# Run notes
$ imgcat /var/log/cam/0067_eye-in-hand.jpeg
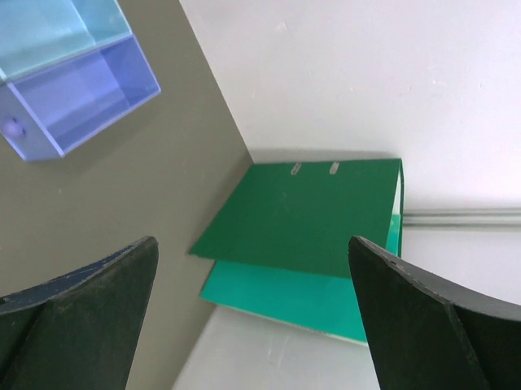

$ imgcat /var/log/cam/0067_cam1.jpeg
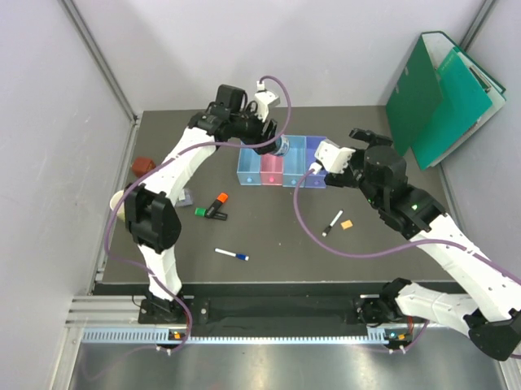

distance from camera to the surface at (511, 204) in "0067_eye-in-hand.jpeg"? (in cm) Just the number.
56.6
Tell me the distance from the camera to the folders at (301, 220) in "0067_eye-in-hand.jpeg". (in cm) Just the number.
52.6
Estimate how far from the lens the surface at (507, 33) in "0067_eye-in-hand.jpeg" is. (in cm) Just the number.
41.6
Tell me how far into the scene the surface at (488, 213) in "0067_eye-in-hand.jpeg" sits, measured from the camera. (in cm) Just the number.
58.7
